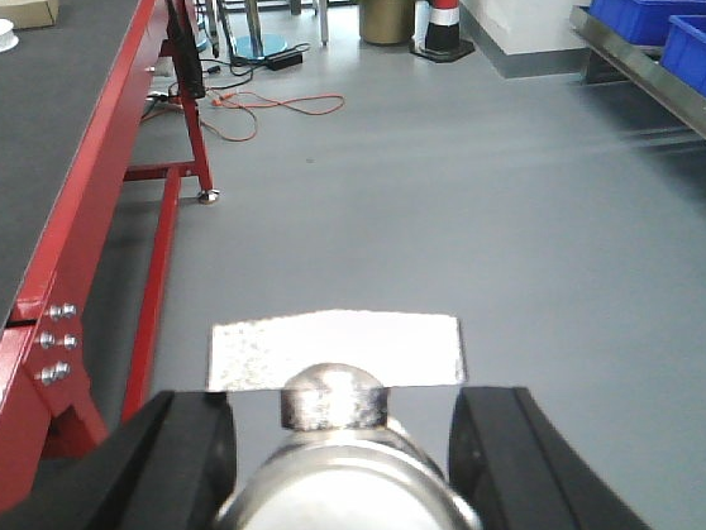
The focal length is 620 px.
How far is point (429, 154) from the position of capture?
237.9 cm

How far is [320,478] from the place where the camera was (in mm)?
94

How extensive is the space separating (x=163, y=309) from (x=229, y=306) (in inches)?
7.34

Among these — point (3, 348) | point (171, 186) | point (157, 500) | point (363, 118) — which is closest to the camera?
point (157, 500)

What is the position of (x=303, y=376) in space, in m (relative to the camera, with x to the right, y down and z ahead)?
(-0.008, 0.019, 0.104)

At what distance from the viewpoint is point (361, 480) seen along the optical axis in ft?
0.306

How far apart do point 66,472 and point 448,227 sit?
1.978 meters

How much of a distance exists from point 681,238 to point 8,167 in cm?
183.0

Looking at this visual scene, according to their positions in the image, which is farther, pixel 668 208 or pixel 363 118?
pixel 363 118

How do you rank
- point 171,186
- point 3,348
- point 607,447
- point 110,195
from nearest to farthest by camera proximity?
point 3,348, point 110,195, point 607,447, point 171,186

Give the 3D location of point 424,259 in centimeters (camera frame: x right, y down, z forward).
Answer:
(21.7, -1.6, 190.8)

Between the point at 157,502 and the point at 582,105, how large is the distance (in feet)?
9.254

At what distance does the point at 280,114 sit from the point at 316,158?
0.421 metres

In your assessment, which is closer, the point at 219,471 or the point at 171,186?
the point at 219,471

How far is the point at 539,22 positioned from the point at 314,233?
1512mm

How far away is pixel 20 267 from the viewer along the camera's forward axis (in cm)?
70.4

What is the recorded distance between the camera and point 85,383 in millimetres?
752

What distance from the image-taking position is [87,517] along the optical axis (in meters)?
0.078

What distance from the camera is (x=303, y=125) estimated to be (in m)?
2.605

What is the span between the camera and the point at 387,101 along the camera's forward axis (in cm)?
274.1

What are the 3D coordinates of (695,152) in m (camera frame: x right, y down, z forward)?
(1.237, -0.409, 2.318)

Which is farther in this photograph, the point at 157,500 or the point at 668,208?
the point at 668,208

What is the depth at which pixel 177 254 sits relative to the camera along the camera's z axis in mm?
1960
